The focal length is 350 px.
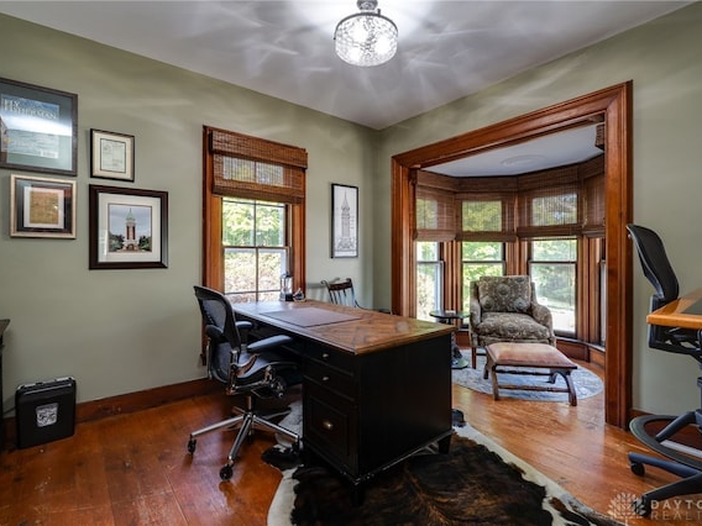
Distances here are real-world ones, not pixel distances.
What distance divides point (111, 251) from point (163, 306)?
1.87 ft

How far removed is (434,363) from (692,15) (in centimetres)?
268

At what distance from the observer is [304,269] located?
363 centimetres

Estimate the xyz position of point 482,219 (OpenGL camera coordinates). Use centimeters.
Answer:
(197, 66, -517)

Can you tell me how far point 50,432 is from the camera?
222 cm

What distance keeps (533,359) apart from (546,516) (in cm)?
158

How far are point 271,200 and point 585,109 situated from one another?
8.90 ft

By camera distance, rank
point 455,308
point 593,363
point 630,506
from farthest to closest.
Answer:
point 455,308 > point 593,363 > point 630,506

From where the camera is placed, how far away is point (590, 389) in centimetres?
325

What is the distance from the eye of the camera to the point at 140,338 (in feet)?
8.91

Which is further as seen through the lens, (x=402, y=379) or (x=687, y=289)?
(x=687, y=289)

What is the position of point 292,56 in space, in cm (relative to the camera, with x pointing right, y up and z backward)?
(-46, 162, -270)

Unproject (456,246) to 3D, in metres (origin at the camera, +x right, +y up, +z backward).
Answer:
(1.59, 0.25, -5.20)

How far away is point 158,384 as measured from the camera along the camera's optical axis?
110 inches

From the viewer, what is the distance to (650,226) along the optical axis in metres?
2.32

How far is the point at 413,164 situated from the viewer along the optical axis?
3.94 meters

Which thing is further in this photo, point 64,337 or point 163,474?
point 64,337

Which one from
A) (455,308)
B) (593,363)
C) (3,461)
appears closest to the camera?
(3,461)

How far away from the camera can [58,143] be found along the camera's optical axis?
2.39 metres

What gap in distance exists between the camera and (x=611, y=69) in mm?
2464

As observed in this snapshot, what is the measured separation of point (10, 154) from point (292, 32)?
2032mm

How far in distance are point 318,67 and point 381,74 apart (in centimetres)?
55

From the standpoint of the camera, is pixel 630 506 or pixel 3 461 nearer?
pixel 630 506
